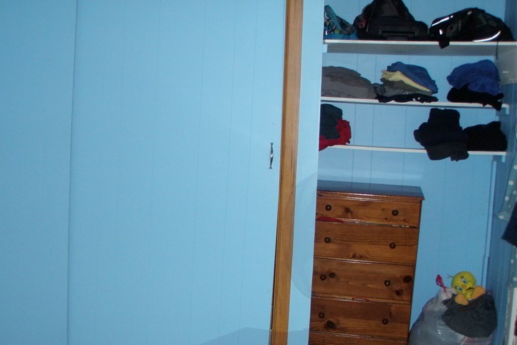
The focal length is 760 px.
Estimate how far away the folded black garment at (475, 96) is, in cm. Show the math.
Edges: (448, 92), (502, 101)
Real size ≈ 29.6 cm
Size in the image = √((502 − 448)² + (101 − 92)²) = 55 px
Depth = focal length × real size ÷ size in the image = 760 × 29.6 ÷ 55 = 409.0 cm
